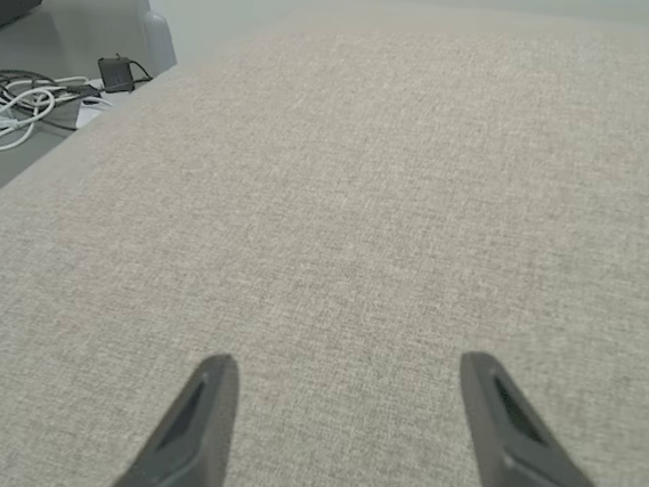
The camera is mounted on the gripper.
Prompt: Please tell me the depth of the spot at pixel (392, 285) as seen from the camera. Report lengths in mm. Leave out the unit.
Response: 199

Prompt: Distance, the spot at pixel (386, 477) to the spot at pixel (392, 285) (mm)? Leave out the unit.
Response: 71

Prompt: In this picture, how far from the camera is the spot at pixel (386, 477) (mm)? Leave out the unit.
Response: 151

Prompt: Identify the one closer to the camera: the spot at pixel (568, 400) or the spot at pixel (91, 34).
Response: spot at pixel (568, 400)

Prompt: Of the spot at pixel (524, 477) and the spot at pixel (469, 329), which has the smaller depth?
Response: spot at pixel (524, 477)

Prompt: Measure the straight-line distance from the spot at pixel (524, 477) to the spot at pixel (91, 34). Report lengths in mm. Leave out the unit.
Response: 1777

